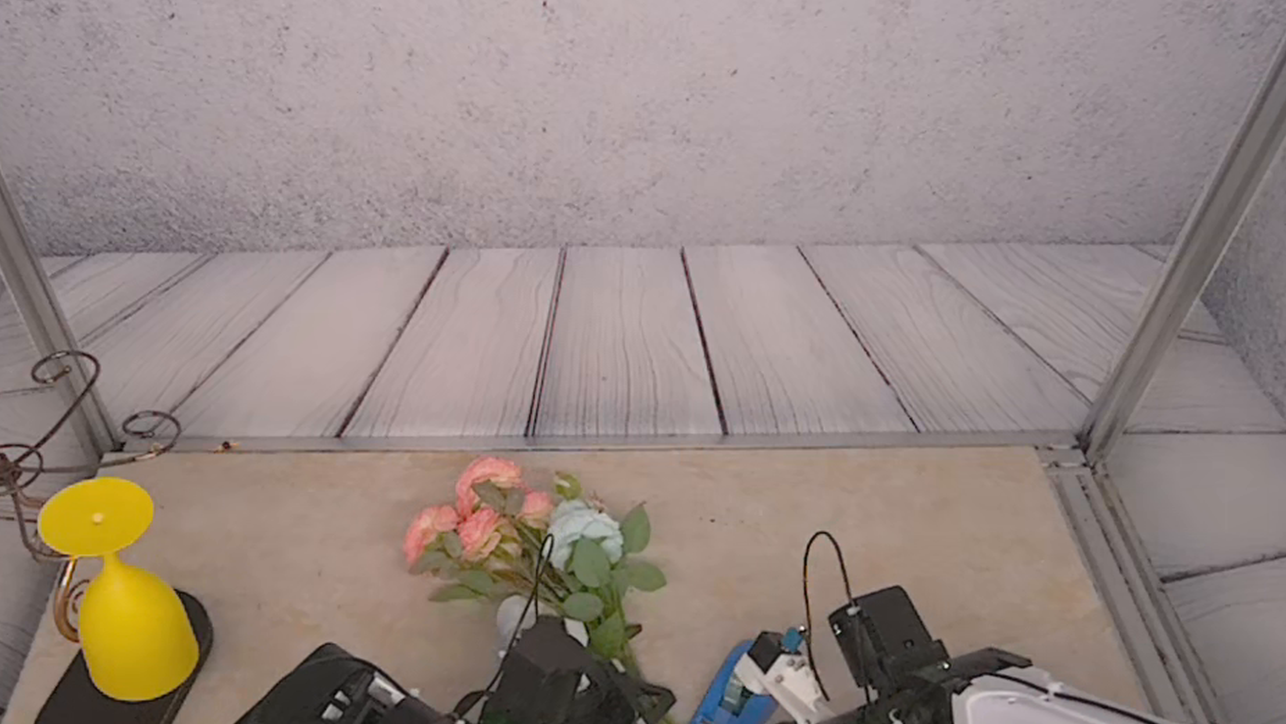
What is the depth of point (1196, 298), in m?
1.090
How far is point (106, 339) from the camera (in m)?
1.162
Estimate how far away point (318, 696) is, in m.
0.603
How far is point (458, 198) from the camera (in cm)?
104.1
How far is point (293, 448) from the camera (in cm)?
126.8
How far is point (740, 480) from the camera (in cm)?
120.5
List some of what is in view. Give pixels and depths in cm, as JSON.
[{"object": "yellow plastic goblet", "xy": [138, 641], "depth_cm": 78.1}, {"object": "black oval tray", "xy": [54, 713], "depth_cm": 99.2}, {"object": "curly metal wire stand", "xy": [13, 470], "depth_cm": 78.3}]
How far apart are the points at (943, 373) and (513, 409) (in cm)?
50.1
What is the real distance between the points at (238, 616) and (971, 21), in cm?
88.7
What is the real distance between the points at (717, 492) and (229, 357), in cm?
57.3
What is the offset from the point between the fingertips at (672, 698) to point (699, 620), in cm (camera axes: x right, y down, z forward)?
3.7, -6.5, 8.6
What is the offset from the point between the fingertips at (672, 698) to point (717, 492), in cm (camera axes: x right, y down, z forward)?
7.6, -19.9, 20.7
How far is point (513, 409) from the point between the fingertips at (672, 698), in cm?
42.3
